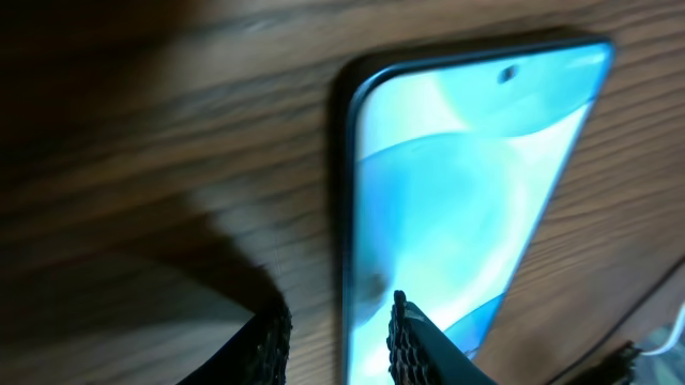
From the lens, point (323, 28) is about 6.0 cm away.
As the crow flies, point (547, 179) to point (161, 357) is 12.1 cm.
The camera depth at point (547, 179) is 10.9 cm.
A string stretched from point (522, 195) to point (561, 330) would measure 23.3 cm.
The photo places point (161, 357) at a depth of 8.7 cm.
